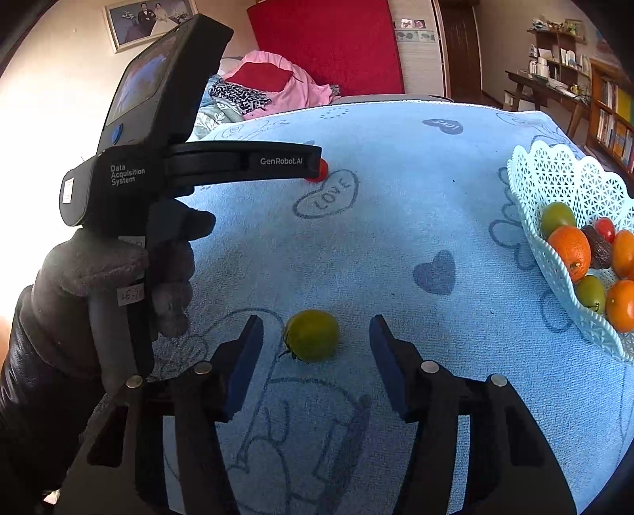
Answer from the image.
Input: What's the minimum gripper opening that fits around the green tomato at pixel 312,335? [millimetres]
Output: 30
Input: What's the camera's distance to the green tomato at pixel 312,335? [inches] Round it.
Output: 5
